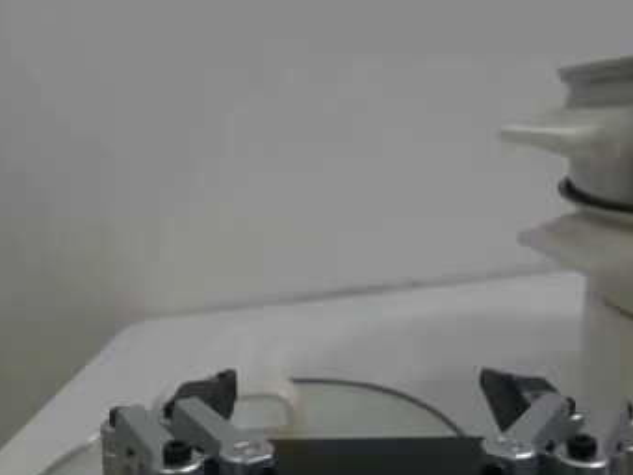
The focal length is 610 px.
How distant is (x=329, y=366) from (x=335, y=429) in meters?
0.116

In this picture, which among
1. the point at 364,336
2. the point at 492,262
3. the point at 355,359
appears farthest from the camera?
the point at 492,262

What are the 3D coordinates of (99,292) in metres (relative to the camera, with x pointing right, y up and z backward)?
(-0.263, -0.067, -0.744)

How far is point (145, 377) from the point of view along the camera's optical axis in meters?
0.573

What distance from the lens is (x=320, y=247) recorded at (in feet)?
2.361

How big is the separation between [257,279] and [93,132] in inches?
9.94

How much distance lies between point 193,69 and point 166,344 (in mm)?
303

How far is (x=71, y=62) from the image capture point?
688 millimetres

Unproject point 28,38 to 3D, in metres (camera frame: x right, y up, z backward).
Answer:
(-0.322, 0.223, -0.684)

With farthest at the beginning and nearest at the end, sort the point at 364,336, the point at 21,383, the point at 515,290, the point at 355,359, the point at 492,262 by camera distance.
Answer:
the point at 21,383 → the point at 492,262 → the point at 515,290 → the point at 364,336 → the point at 355,359

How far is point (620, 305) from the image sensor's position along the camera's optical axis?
31.7 centimetres

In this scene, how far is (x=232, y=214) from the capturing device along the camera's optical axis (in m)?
0.716

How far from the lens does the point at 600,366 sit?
0.348m

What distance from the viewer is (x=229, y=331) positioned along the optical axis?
0.662 meters

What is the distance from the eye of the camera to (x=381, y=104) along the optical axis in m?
0.682

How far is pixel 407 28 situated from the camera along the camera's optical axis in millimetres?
663

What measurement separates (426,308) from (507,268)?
0.134m

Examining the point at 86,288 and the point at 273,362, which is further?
the point at 86,288

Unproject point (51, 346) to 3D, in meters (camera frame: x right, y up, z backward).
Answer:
(-0.330, -0.135, -0.762)

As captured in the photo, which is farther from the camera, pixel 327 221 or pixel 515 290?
pixel 327 221

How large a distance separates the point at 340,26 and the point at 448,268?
0.300 meters

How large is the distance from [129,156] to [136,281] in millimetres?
149

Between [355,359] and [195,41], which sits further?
[195,41]
